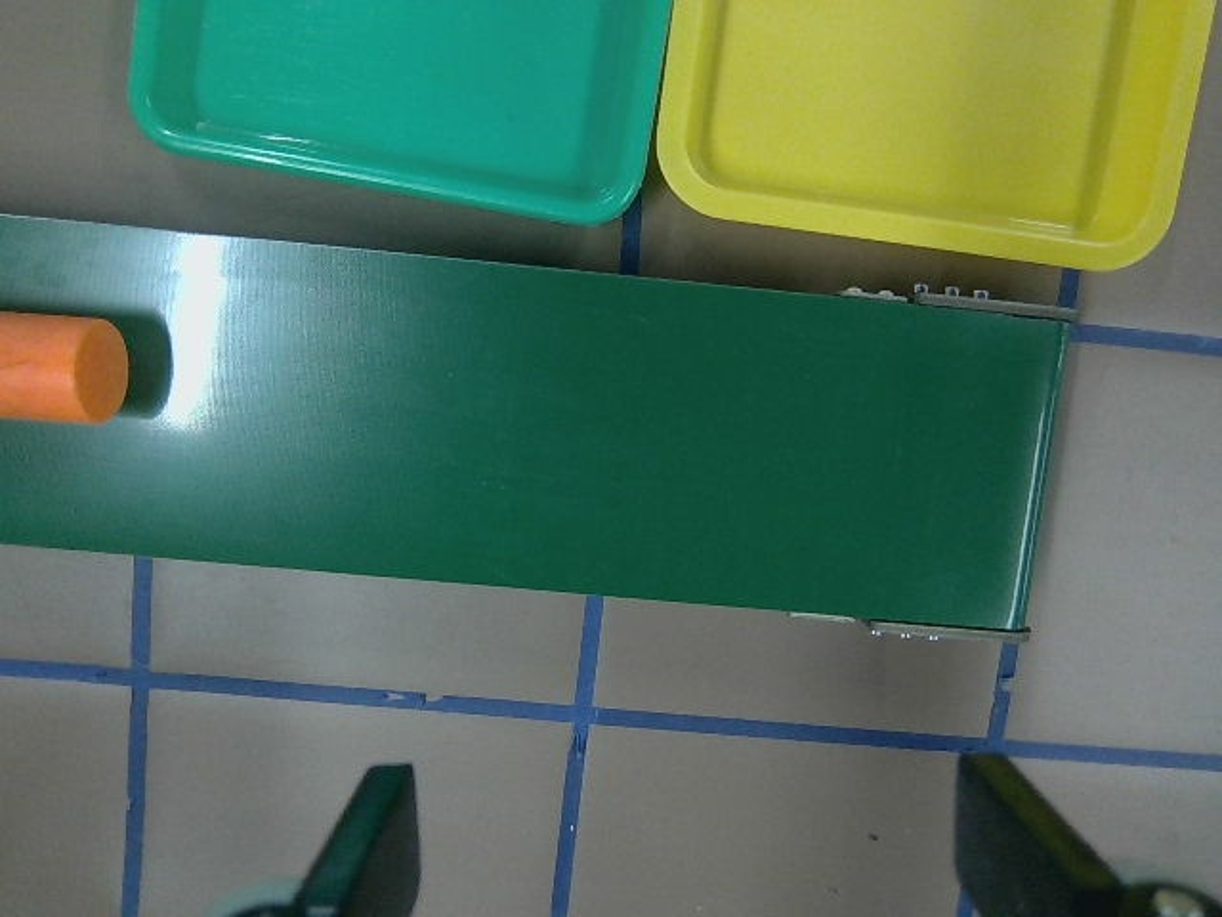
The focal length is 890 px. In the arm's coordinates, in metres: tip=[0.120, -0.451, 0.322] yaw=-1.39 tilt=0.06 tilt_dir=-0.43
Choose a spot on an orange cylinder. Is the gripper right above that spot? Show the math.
Orange cylinder: pixel (62, 363)
Spot straight below the gripper: (624, 545)
Offset right in the picture ≈ -0.237 m
Offset up in the picture ≈ 0.089 m
Picture right, in the arm's axes = (cos(yaw), sin(yaw)) = (cos(-1.39), sin(-1.39)) = (0.180, -0.984)
Picture up, in the arm's axes = (-sin(yaw), cos(yaw)) = (0.984, 0.180)
Move = offset right × picture right + offset up × picture up = -0.237 × (0.180, -0.984) + 0.089 × (0.984, 0.180) = (0.045, 0.249) m
Target = tip + move = (0.120, -0.451) + (0.045, 0.249) = (0.165, -0.202) m
Length of the move = √(0.045² + 0.249²) = 0.253 m
Lined up (within 0.02 m)? 0.253 ≥ 0.02, so no
